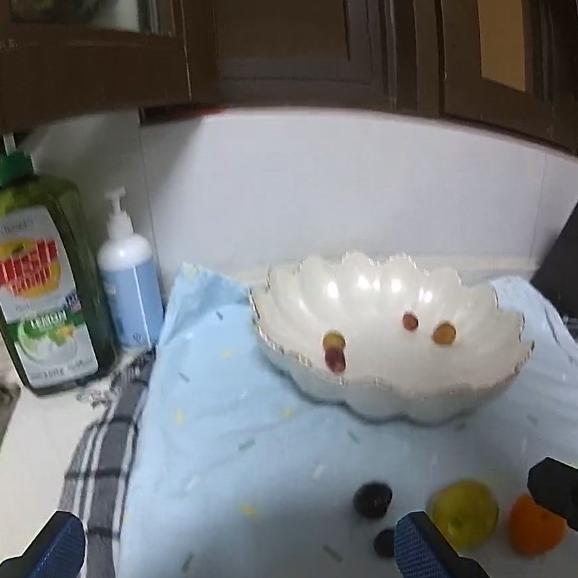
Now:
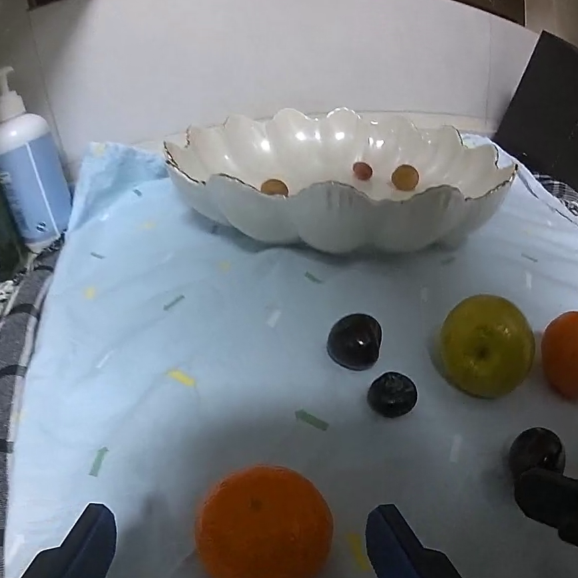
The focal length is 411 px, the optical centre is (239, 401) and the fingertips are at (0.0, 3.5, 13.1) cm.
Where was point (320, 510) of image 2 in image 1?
out of view
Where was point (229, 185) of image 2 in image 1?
[301, 365]
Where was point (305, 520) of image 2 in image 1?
out of view
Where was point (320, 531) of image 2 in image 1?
out of view
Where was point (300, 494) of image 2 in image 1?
out of view
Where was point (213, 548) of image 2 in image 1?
out of view
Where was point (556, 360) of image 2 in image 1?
[516, 526]
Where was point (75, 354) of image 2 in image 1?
[169, 473]
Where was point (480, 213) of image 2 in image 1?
[493, 392]
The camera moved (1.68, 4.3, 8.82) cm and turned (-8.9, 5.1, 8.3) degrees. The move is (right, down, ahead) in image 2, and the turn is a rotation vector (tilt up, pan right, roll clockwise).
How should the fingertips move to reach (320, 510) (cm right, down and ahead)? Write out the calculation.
In image 1: out of view, so can't triangulate
Estimated depth ≈ 12.3 cm
Right of the camera ≈ 2.5 cm
Down from the camera ≈ 3.4 cm
From the fingertips = (right, down, depth) - fingertips = (2.5, 3.4, 12.3) - (0.0, 3.5, 13.1) = (2.5, -0.1, -0.8) cm
Between the fingers? maybe
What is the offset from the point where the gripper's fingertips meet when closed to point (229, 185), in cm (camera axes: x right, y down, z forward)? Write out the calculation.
In image 1: (301, 365)
Lens distortion: too large to triangulate
Estimated depth ≈ 20.8 cm
Right of the camera ≈ -0.6 cm
Down from the camera ≈ -12.1 cm
From the fingertips = (right, down, depth) - fingertips = (-0.6, -12.1, 20.8) - (0.0, 3.5, 13.1) = (-0.6, -15.6, 7.7) cm
Between the fingers? no
